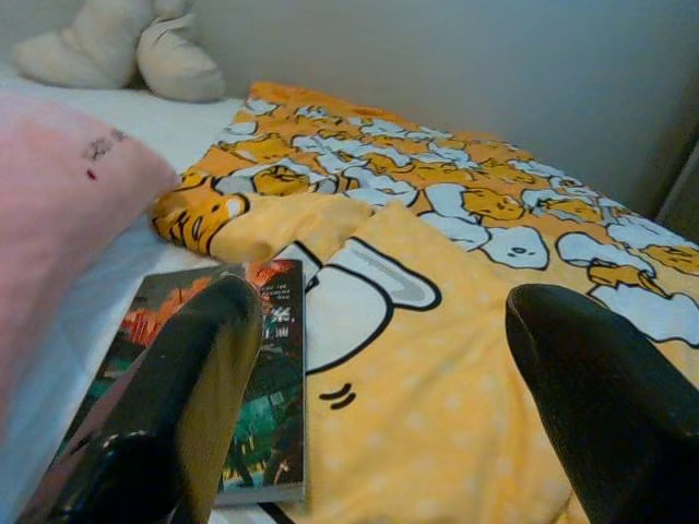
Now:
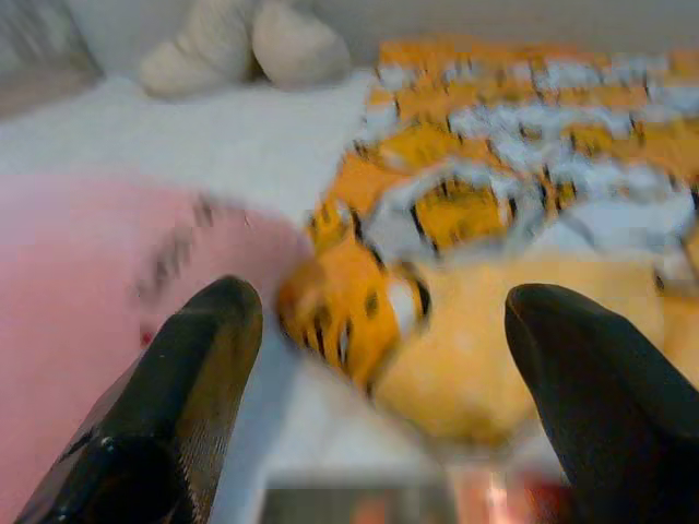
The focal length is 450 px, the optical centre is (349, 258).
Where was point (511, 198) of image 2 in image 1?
[318, 182]
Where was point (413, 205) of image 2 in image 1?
[253, 176]
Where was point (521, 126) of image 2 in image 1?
[340, 150]
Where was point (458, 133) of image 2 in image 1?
[296, 147]
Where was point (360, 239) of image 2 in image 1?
[214, 186]
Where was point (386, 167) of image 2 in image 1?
[240, 156]
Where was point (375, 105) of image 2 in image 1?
[239, 121]
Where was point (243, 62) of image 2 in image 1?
[125, 69]
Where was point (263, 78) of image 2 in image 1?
[142, 86]
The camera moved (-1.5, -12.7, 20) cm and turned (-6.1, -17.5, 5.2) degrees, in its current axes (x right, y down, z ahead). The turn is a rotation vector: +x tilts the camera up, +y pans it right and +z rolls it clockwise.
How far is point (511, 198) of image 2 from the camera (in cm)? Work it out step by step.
In image 1: (318, 182)
Lens distortion: small
With the camera's turn undone = (318, 182) rotated by (6.1, 17.5, -5.2) degrees = (449, 126)
Disparity in y = 126 - 198 = -72 px
Pixels from centre = 126 - 258 = -132 px
Depth = (focal length · move down - pixels from centre · move ahead) / disparity = (450 · (-12.7) - (-132) · 20) / (-72) = (-5715 - (-2640)) / (-72) = -3075 / (-72) = 42.7 cm
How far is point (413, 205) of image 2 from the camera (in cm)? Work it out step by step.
In image 1: (253, 176)
Lens distortion: small
With the camera's turn undone = (253, 176) rotated by (6.1, 17.5, -5.2) degrees = (382, 130)
Disparity in y = 130 - 205 = -75 px
Pixels from centre = 130 - 258 = -128 px
Depth = (focal length · move down - pixels from centre · move ahead) / disparity = (450 · (-12.7) - (-128) · 20) / (-75) = (-5715 - (-2560)) / (-75) = -3155 / (-75) = 42.1 cm
